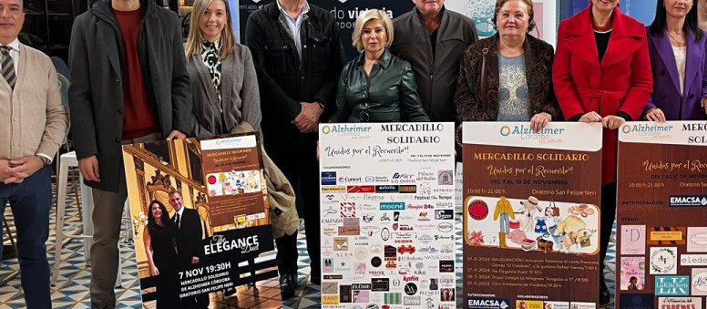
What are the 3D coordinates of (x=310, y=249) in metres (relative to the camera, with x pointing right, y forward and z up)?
(-0.24, 4.22, -0.52)

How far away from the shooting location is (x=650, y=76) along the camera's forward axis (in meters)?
3.59

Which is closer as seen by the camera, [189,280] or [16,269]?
[189,280]

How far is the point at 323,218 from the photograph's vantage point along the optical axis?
3731 mm

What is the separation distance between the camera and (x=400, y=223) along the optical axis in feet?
12.1

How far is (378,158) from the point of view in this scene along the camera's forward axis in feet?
11.9

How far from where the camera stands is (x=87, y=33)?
329cm

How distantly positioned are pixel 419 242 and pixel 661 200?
119cm

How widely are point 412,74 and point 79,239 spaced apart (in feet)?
9.99

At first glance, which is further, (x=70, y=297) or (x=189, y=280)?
(x=70, y=297)

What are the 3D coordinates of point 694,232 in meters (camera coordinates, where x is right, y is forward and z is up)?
(1.66, 3.60, -0.38)

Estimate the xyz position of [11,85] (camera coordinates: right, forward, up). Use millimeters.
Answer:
(-1410, 3206, 288)

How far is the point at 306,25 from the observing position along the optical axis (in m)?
3.93

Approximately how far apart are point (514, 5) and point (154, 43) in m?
1.68

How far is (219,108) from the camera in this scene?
12.1 ft

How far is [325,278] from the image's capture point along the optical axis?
12.4 ft

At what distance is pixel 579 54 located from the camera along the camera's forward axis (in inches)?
142

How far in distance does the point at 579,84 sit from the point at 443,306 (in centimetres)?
129

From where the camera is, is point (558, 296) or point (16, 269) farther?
point (16, 269)

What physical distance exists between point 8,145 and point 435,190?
1879mm

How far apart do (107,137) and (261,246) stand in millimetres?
856
